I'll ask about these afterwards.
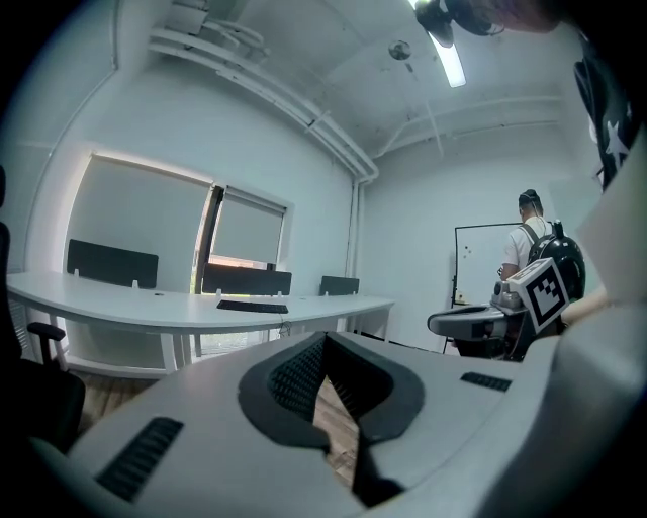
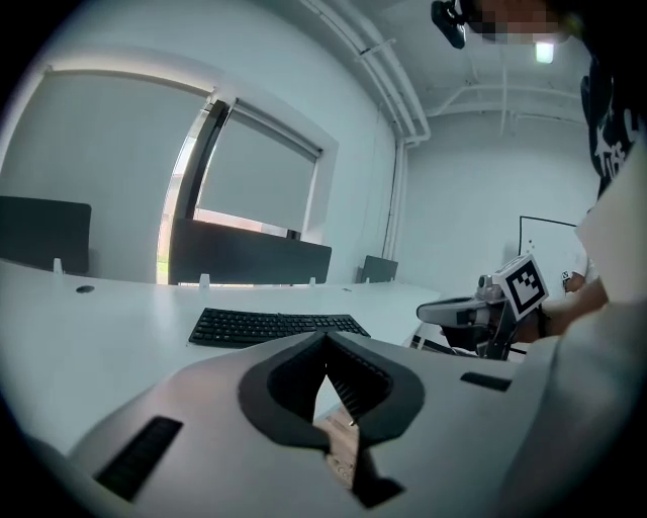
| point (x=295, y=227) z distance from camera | 1.06 m |
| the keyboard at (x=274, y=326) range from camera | 0.35 m |
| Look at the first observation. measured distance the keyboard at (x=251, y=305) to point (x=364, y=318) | 1.99 m |
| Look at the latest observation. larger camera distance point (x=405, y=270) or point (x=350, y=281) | point (x=405, y=270) |
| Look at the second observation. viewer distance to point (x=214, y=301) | 0.42 m |
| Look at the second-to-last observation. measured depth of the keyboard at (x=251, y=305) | 0.92 m |
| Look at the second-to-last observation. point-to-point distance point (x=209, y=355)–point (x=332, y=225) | 2.16 m |
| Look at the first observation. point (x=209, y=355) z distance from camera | 1.21 m |
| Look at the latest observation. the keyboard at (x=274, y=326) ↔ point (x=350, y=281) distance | 1.03 m |
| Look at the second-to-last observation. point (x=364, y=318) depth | 2.39 m |
